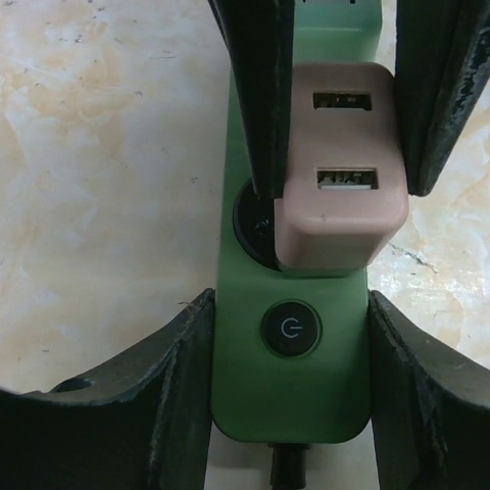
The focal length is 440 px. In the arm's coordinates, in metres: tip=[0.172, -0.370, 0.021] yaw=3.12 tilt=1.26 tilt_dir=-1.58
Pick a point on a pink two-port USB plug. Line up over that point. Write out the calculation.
Pink two-port USB plug: pixel (342, 193)
Where the gripper would land: (292, 302)
Offset right in the picture ~ 0.011 m
Offset up in the picture ~ 0.003 m
Picture right, in the arm's axes = (cos(yaw), sin(yaw)) = (cos(3.12), sin(3.12)) = (-1.000, 0.022)
Picture up, in the arm's axes = (-sin(yaw), cos(yaw)) = (-0.022, -1.000)
Move = offset right * picture right + offset up * picture up = 0.011 * (-1.000, 0.022) + 0.003 * (-0.022, -1.000) = (-0.011, -0.003) m
Goal = tip + move = (0.172, -0.370) + (-0.011, -0.003) = (0.161, -0.373) m
Length of the move = sqrt((-0.011)**2 + (-0.003)**2) = 0.011 m
Lined up already (within 0.02 m)? 0.011 < 0.02, so yes
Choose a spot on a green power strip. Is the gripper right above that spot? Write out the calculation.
Green power strip: pixel (290, 393)
Where the gripper would land: (292, 302)
Offset right in the picture ~ 0.000 m
Offset up in the picture ~ -0.030 m
Picture right, in the arm's axes = (cos(yaw), sin(yaw)) = (cos(3.12), sin(3.12)) = (-1.000, 0.022)
Picture up, in the arm's axes = (-sin(yaw), cos(yaw)) = (-0.022, -1.000)
Move = offset right * picture right + offset up * picture up = 0.000 * (-1.000, 0.022) + (-0.030) * (-0.022, -1.000) = (0.001, 0.030) m
Goal = tip + move = (0.172, -0.370) + (0.001, 0.030) = (0.173, -0.340) m
Length of the move = sqrt(0.001**2 + 0.030**2) = 0.030 m
Lined up (within 0.02 m)? 0.030 >= 0.02, so no
